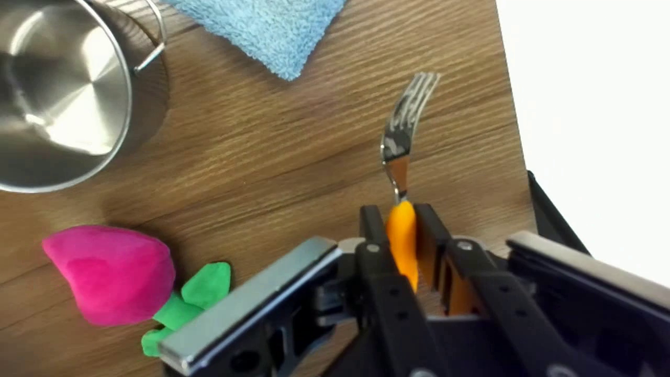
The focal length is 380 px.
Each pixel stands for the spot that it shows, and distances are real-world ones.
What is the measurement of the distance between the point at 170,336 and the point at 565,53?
0.778 meters

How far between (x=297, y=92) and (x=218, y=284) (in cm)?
14.2

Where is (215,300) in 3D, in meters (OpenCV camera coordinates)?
(-0.084, 0.078, 0.268)

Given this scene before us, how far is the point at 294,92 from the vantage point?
0.242m

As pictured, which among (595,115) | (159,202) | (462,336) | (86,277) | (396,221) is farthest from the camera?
(595,115)

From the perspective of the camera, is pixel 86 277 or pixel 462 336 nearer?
pixel 462 336

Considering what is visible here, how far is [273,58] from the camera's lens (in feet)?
0.718

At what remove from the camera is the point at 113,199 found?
10.08 inches

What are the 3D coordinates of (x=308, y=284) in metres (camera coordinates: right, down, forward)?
(-0.008, 0.027, 0.107)

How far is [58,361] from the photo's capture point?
294 mm

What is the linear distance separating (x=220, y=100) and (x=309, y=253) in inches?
6.19

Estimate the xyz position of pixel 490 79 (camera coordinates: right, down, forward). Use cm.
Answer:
(10.0, -7.1, 24.8)

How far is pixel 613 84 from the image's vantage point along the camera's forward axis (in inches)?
27.21

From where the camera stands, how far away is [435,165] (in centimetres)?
26.4

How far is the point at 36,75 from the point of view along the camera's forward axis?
22.3cm

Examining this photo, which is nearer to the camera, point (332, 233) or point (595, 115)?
point (332, 233)

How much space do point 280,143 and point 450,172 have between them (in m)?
0.118

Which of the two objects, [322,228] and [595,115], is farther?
[595,115]

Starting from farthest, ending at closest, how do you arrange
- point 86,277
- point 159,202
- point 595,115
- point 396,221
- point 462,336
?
point 595,115 > point 159,202 > point 86,277 > point 396,221 > point 462,336

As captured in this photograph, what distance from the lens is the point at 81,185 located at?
25.1 cm

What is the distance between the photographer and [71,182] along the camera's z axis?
180 millimetres

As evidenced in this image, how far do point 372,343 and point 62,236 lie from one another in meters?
0.213

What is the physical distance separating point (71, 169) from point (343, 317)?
166mm
